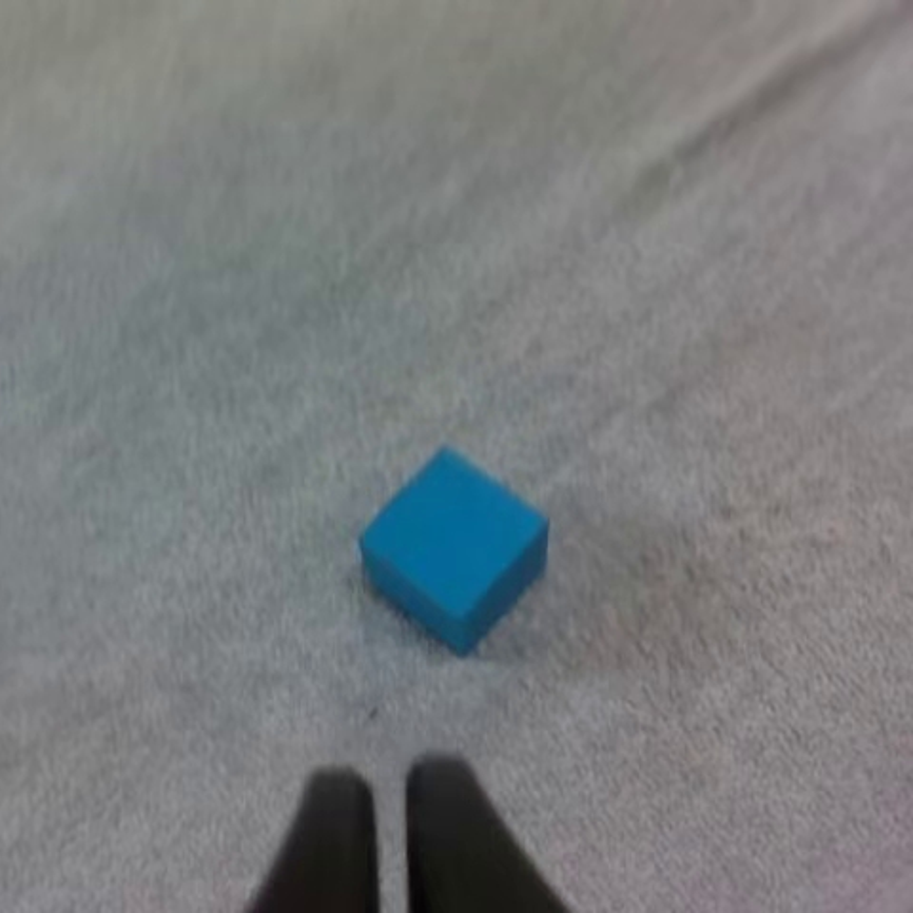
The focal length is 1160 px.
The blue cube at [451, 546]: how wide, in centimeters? roughly 4.3 cm
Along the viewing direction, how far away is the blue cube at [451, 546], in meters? I'd estimate 0.286 m.
